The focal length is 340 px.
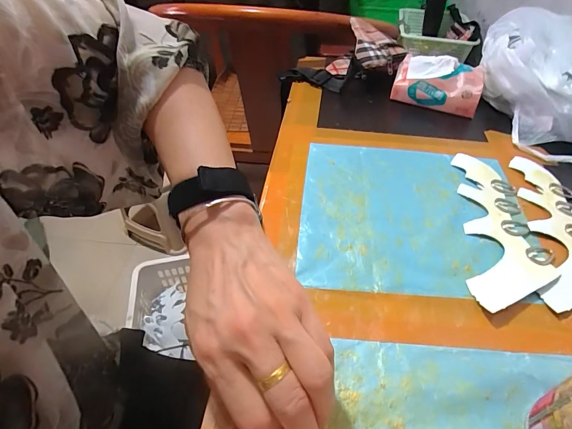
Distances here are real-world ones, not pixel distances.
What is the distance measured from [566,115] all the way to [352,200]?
315 millimetres

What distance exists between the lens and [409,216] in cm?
35.4

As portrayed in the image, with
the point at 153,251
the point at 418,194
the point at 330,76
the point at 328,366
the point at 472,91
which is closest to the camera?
the point at 328,366

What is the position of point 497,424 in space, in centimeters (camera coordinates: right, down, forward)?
(14.2, 13.9, 22.5)

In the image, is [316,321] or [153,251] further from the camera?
[153,251]

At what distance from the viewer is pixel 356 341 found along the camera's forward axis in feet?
0.879

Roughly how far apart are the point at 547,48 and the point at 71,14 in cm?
58.8

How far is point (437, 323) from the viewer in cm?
27.5

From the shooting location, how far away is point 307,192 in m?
0.383

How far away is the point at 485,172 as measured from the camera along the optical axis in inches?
15.61

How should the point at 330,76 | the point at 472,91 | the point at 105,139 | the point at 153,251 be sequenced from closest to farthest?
the point at 105,139 → the point at 472,91 → the point at 330,76 → the point at 153,251

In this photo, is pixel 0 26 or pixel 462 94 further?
pixel 462 94

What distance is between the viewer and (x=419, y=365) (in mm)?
252

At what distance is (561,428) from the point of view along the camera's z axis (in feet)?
0.613

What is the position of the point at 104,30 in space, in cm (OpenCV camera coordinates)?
(-14.0, -14.4, 26.4)

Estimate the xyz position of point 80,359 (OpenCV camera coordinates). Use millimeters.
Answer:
(-166, 117, 299)

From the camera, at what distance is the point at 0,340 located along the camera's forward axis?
22.5 centimetres

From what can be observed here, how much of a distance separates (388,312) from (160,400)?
366 millimetres

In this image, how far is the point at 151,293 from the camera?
948 mm

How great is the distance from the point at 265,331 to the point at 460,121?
0.471m

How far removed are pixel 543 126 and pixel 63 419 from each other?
24.22 inches

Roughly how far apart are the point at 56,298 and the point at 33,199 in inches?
3.17
